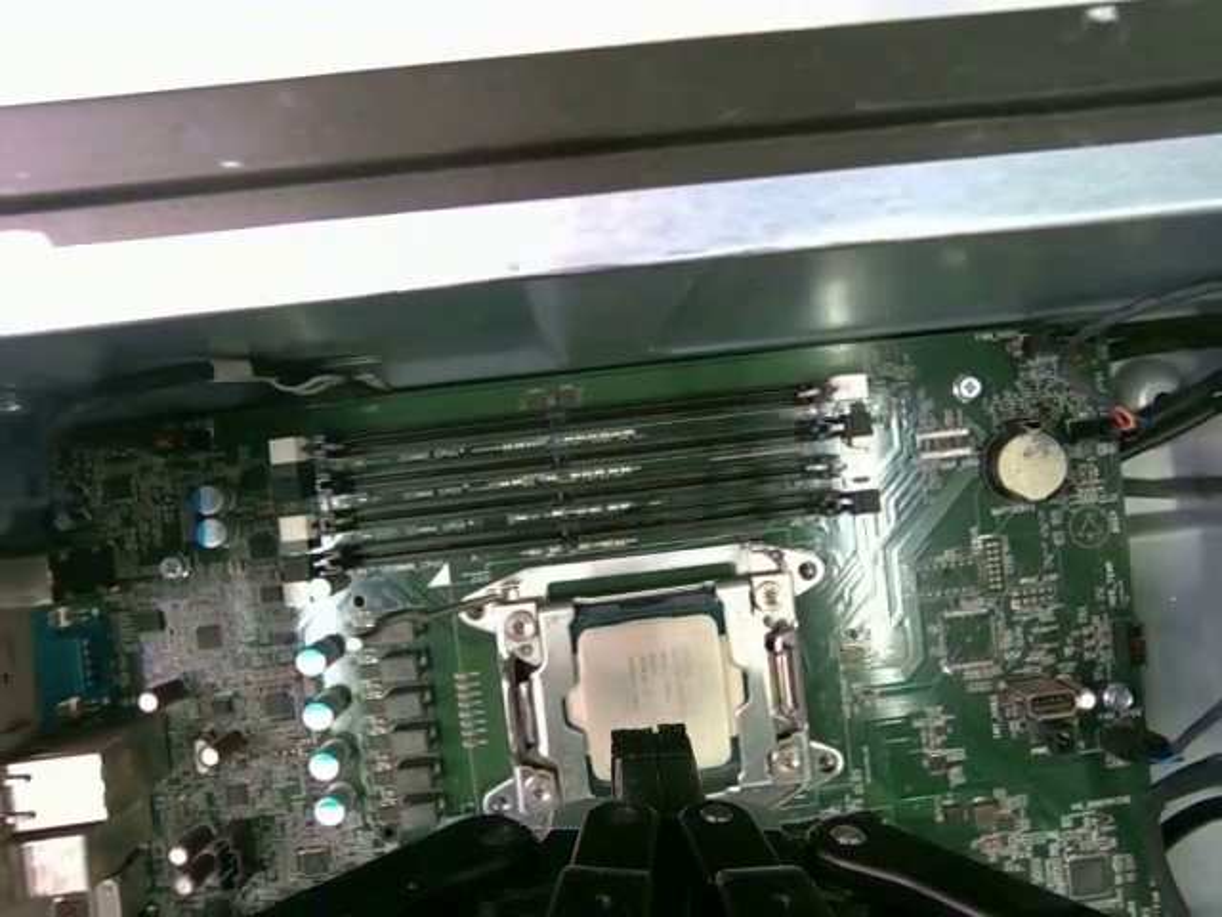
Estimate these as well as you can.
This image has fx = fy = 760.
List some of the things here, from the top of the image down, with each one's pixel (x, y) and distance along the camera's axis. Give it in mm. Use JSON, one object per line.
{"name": "black cable", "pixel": [1211, 289], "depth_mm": 175}
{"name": "black cable", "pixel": [1152, 438], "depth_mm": 229}
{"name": "black cable", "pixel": [1190, 486], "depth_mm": 235}
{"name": "cylindrical capacitor", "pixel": [210, 499], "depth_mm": 202}
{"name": "green motherboard", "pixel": [946, 512], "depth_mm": 217}
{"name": "cylindrical capacitor", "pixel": [212, 533], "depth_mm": 202}
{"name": "cylindrical capacitor", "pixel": [314, 660], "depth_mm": 203}
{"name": "cylindrical capacitor", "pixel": [167, 694], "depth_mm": 202}
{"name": "cylindrical capacitor", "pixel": [1117, 696], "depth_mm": 217}
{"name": "cylindrical capacitor", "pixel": [327, 707], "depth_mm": 203}
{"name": "cylindrical capacitor", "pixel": [222, 747], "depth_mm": 202}
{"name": "cylindrical capacitor", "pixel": [327, 763], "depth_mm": 203}
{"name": "black cable", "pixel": [1192, 778], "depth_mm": 193}
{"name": "cylindrical capacitor", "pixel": [337, 803], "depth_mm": 203}
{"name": "cylindrical capacitor", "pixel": [201, 837], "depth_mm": 205}
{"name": "cylindrical capacitor", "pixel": [203, 868], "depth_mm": 202}

